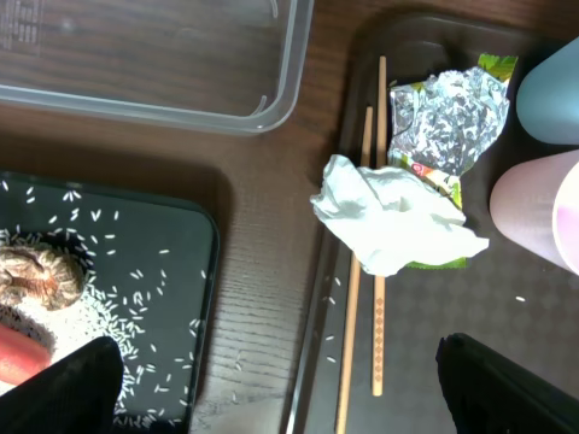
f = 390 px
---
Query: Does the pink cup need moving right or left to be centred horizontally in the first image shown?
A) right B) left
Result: B
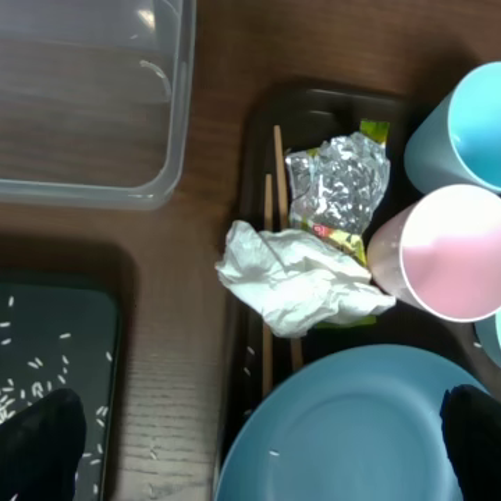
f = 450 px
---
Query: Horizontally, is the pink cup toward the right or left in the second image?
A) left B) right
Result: B
